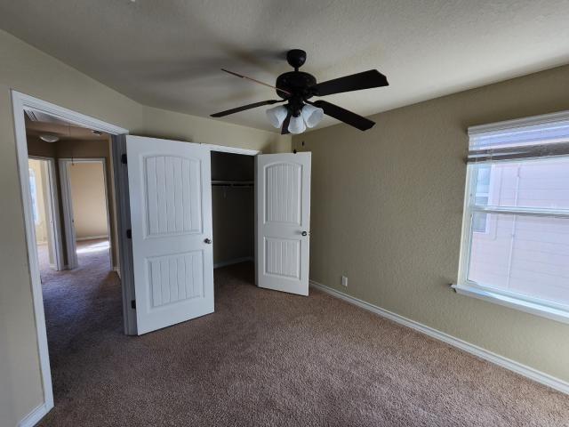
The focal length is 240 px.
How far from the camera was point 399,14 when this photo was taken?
121 centimetres

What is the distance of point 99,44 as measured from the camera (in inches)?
58.1

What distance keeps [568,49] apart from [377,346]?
8.44ft

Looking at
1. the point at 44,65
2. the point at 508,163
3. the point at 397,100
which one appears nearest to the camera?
the point at 44,65

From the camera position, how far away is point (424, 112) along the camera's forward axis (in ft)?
7.81

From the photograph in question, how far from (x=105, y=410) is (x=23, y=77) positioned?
215 cm

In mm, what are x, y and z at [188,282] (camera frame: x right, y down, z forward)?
(-1069, 764, 2688)

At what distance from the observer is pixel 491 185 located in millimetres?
2074

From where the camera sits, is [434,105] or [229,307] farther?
[229,307]

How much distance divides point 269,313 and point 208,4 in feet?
9.12

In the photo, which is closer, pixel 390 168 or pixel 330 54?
pixel 330 54

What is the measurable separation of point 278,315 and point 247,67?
2.50 meters

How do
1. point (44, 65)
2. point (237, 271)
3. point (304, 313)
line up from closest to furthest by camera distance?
point (44, 65) → point (304, 313) → point (237, 271)

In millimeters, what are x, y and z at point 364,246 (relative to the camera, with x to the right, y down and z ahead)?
(981, 411, 2988)

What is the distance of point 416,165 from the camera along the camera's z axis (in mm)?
2473

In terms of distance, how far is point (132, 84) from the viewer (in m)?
2.05

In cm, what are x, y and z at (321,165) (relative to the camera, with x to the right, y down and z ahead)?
(52, -68, 340)

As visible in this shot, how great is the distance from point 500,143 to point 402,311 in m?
1.85

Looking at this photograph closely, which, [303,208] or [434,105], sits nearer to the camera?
[434,105]

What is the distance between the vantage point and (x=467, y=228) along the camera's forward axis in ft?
7.27

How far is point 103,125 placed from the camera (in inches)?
82.3

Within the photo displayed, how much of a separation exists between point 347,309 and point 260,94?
8.55 feet

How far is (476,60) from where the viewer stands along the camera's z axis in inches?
64.7
